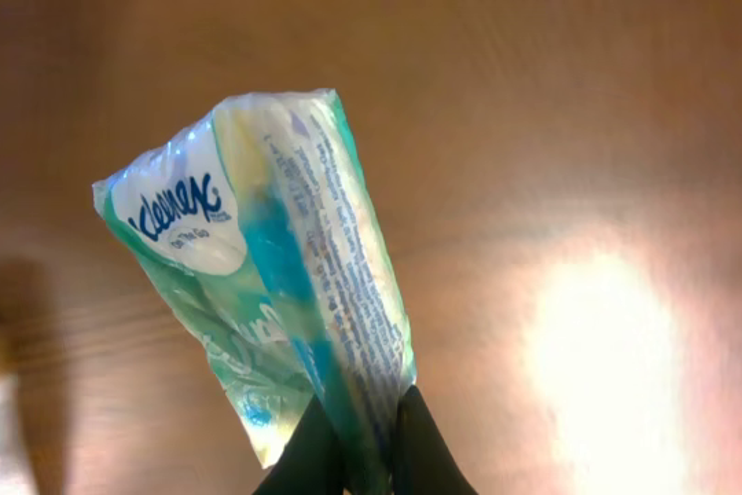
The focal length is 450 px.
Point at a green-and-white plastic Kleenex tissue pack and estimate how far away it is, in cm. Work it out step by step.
Position in the image: (191, 197)
Edges: (197, 122), (392, 422)
Size in pixels = √((392 − 197)² + (422 − 122)²) = 358 px
True size ≈ 5.8 cm
Depth = focal length × true size ÷ size in pixels = 450 × 5.8 ÷ 358 = 7.3 cm
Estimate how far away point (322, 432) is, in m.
0.072
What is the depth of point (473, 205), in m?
0.286
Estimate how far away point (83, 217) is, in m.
0.289
